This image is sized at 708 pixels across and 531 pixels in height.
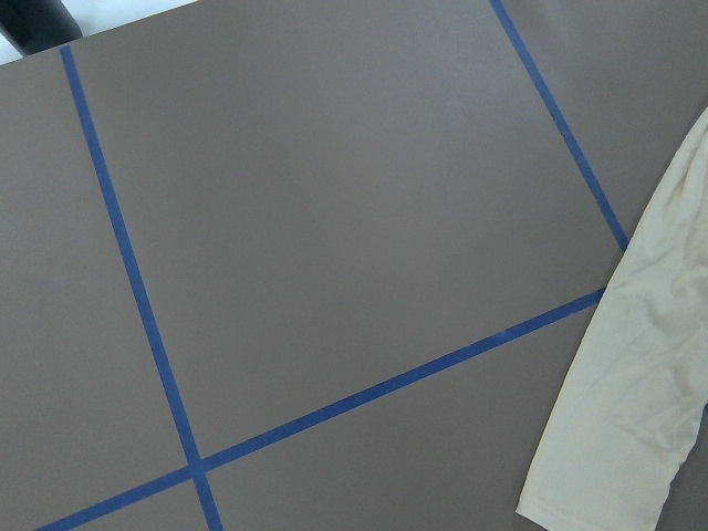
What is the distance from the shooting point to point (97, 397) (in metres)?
0.41

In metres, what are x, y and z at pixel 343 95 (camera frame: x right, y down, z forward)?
(-0.010, -0.158, 0.471)

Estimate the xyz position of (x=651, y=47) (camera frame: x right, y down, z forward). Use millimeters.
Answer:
(286, -214, 495)

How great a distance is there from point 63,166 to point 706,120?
0.58 meters

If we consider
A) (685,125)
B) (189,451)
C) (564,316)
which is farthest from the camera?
(685,125)

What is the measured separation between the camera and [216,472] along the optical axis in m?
0.40

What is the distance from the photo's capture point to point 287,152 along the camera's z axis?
17.97 inches

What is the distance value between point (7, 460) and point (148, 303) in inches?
6.22

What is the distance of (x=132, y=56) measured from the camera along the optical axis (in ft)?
1.55

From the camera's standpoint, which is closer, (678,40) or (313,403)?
(313,403)

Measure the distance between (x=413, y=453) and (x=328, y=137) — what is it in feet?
0.91

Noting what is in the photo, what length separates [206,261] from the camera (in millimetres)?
433

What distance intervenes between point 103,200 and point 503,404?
0.38 m

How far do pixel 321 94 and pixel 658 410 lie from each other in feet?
1.29

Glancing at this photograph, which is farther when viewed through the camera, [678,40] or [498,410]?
[678,40]

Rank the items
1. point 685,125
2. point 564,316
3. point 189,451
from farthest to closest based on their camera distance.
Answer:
point 685,125
point 564,316
point 189,451

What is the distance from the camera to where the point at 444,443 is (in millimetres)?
406

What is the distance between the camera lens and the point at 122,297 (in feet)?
1.39

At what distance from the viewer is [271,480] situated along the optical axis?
0.40m

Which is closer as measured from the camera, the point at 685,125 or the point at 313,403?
the point at 313,403

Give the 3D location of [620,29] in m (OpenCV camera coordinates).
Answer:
(0.258, -0.233, 0.498)

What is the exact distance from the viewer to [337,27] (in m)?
0.49

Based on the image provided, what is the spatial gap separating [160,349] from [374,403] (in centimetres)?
17.7
